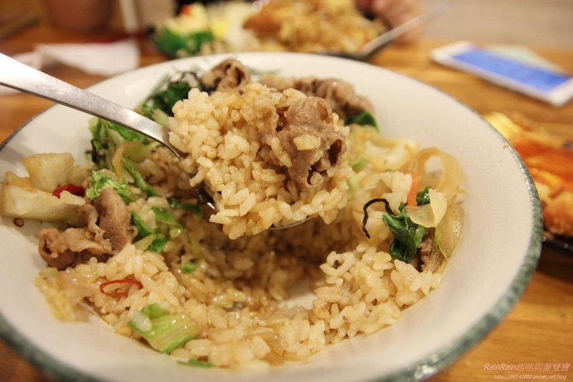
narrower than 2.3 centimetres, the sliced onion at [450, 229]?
Yes.
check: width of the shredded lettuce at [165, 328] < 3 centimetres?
Yes.
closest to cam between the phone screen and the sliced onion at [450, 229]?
sliced onion
